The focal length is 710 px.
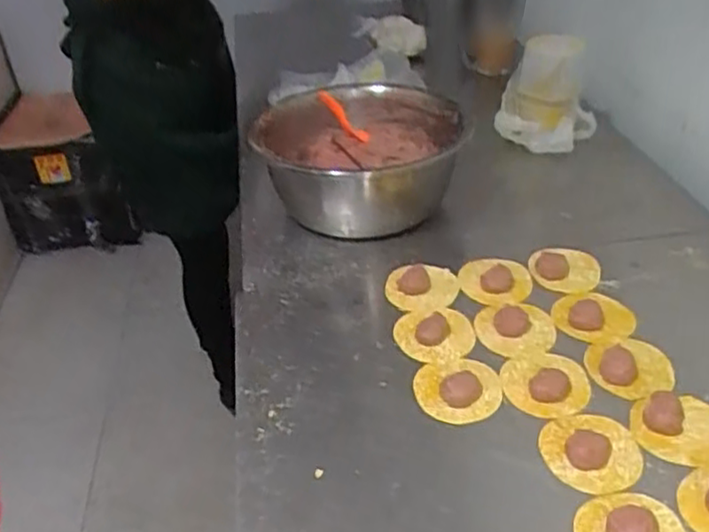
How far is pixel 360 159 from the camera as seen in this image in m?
0.941

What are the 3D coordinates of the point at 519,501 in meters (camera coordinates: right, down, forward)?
(0.133, 0.189, 0.568)

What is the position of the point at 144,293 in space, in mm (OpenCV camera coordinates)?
(-596, 77, 1999)

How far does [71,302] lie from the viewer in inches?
79.73

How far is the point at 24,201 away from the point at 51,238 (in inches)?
5.58

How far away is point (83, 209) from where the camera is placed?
219.0 centimetres

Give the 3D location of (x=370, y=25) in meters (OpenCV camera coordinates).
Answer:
(0.035, -0.509, 1.491)

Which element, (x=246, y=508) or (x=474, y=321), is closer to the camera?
(x=246, y=508)

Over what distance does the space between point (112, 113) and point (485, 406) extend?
1024 millimetres

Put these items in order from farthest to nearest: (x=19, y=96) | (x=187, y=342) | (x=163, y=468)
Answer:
1. (x=19, y=96)
2. (x=187, y=342)
3. (x=163, y=468)

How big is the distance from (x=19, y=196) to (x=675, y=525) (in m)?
2.128

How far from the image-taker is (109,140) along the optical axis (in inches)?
55.32

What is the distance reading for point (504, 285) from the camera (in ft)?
2.599

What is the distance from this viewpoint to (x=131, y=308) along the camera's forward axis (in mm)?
1987

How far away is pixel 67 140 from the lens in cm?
219.2

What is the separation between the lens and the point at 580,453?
59.2 centimetres

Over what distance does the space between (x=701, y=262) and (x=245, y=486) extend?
579mm

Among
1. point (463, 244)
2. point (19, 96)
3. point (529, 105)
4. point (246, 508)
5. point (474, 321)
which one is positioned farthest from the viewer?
point (19, 96)

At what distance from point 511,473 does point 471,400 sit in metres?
0.087

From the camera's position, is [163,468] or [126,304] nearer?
[163,468]

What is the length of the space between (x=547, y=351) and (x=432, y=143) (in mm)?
405

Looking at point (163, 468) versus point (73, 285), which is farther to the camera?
point (73, 285)

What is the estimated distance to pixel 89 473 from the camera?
168.4cm
